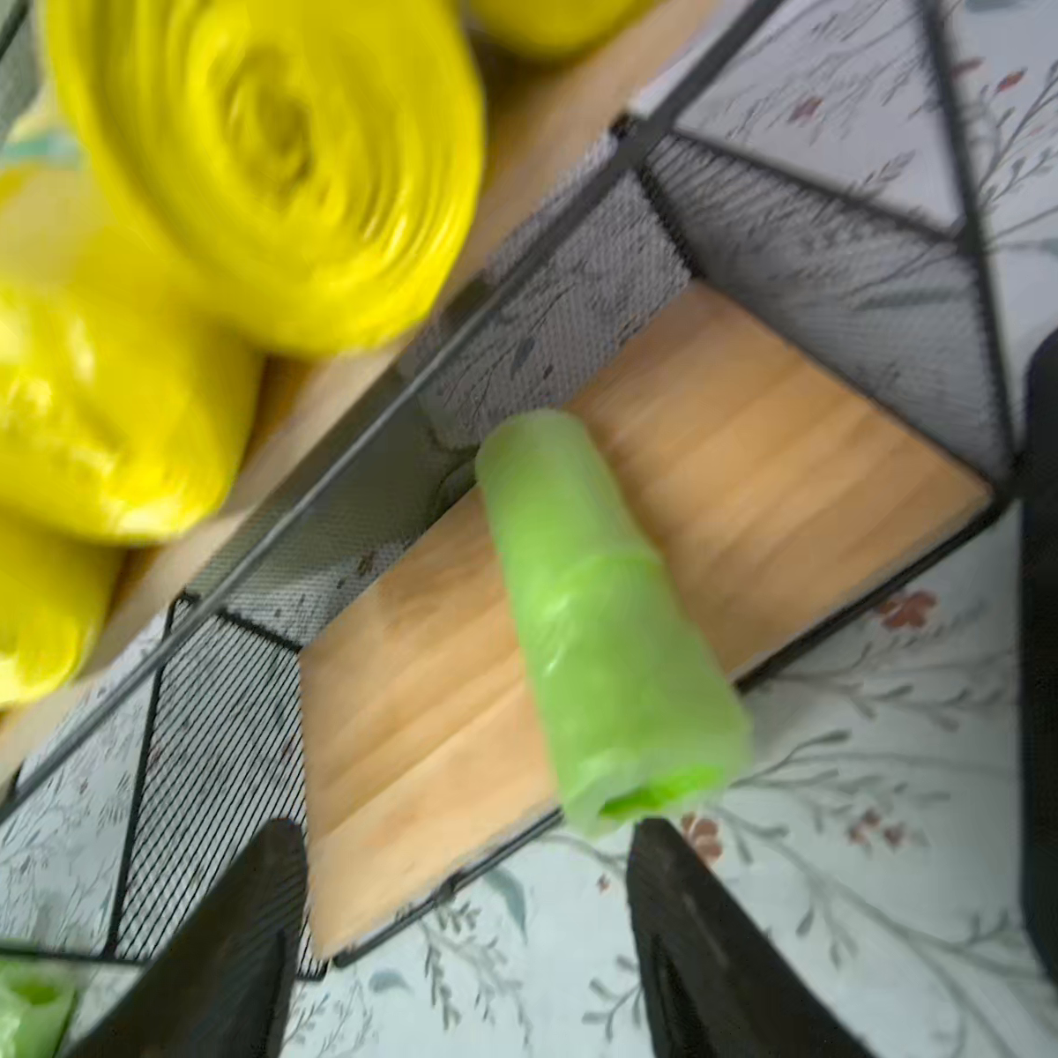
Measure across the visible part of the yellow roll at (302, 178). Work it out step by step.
Physical size ≈ 4.6 cm
Opposite edges: (97, 178), (480, 178)
Size in pixels = 480 − 97 = 383 px
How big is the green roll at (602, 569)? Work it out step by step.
Physical size ≈ 13.9 cm
Opposite edges: (560, 413), (669, 810)
Size in pixels = √((669 − 560)² + (810 − 413)²) = 412 px
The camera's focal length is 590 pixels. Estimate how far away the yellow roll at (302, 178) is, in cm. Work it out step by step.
Depth = focal length × physical size / size in pixels = 590 × 4.6 / 383 = 7.1 cm
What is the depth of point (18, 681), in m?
0.117
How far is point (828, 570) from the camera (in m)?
0.178
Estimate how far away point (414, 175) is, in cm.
7.4
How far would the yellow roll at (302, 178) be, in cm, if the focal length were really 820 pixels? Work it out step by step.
Depth = focal length × physical size / size in pixels = 820 × 4.6 / 383 = 9.8 cm
